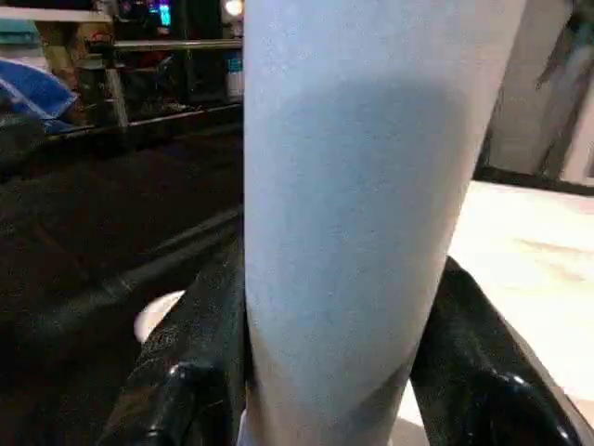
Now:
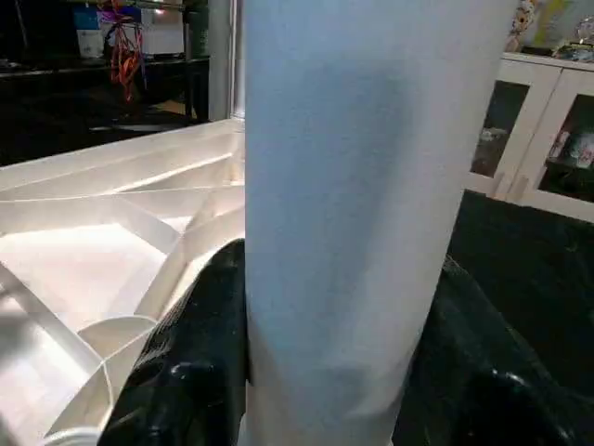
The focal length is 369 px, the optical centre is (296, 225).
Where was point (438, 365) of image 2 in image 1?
on the gripper
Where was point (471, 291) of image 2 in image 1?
on the gripper
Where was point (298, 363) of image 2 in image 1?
moved
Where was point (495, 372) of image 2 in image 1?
on the gripper
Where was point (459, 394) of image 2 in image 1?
on the gripper
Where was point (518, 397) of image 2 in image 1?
on the gripper
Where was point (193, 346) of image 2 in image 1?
on the gripper
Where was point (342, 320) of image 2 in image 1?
moved
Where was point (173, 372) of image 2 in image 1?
on the gripper
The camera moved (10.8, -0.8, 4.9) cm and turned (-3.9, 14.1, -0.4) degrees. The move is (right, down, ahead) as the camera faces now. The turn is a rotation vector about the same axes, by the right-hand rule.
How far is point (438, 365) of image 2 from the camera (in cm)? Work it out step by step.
Same point in image 1: it moves with the camera, so can't triangulate
Depth by eye ≈ 6.5 cm
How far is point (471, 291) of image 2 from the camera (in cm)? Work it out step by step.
Same point in image 1: it moves with the camera, so can't triangulate
Depth by eye ≈ 7.0 cm
